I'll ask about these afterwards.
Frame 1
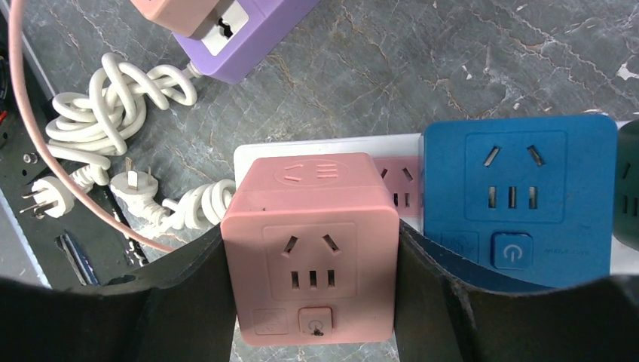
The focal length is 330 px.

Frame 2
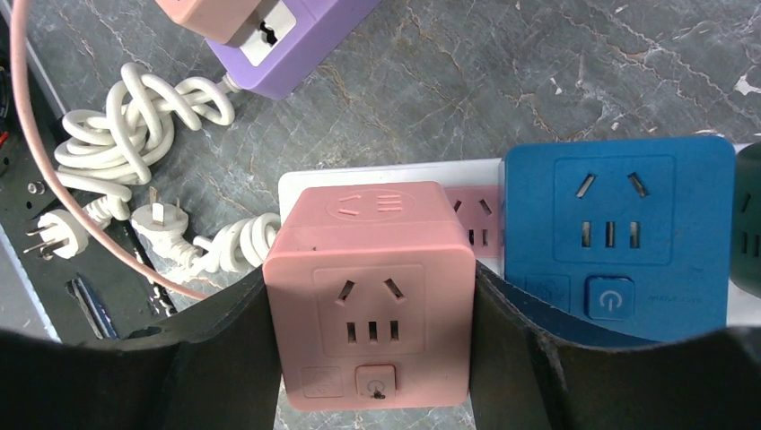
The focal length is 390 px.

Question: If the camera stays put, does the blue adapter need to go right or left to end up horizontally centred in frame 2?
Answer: left

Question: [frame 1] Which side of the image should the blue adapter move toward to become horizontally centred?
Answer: left

